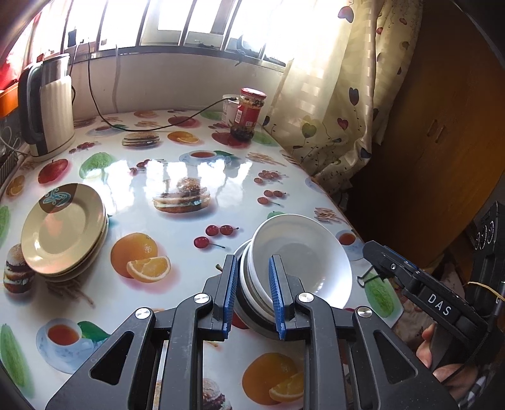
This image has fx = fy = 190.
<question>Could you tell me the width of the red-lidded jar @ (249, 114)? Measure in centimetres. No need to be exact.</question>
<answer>6 cm.</answer>
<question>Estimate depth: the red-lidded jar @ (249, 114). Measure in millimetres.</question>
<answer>443 mm.</answer>
